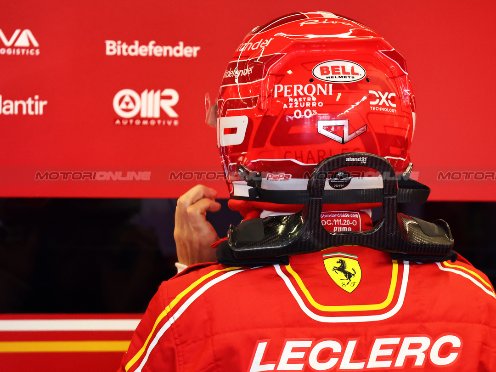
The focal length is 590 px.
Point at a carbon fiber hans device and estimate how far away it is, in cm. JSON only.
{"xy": [319, 238], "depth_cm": 75.0}
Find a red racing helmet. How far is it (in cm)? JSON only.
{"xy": [309, 107], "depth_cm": 79.8}
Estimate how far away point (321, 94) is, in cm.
79.9
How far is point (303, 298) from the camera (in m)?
0.754
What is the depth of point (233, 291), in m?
0.752
